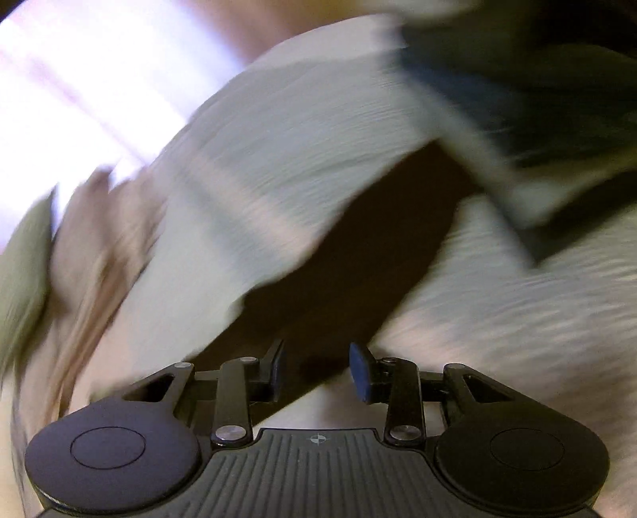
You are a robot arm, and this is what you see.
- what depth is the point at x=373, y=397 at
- It's roughly 8.9 cm from the lens.
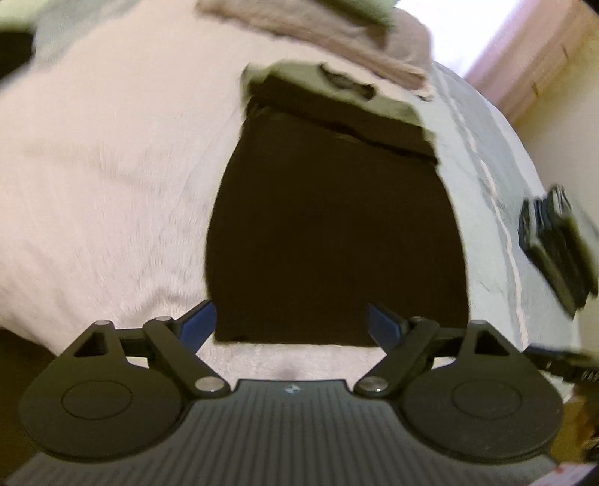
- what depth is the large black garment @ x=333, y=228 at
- It's roughly 34.9 cm from the lens.
